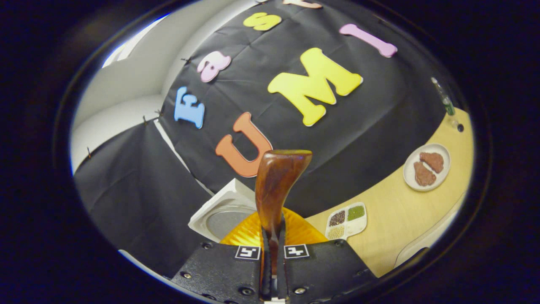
> When you look at this photo, can you tell me which of the two, pixel (317, 203) or pixel (228, 164), is positioned farther away from the camera that took it?
(A) pixel (317, 203)
(B) pixel (228, 164)
(B)
> What's the camera's distance to pixel (328, 63)?
(A) 250 millimetres
(B) 151 millimetres
(C) 415 millimetres
(C)
> What distance separates pixel (343, 151) from the camera?
(A) 506 millimetres
(B) 726 millimetres
(A)
> what is distance of pixel (386, 171) to the camera
(A) 443 millimetres
(B) 769 millimetres
(A)
> From the camera, how far is pixel (336, 169)?
(A) 534 millimetres
(B) 311 millimetres
(A)
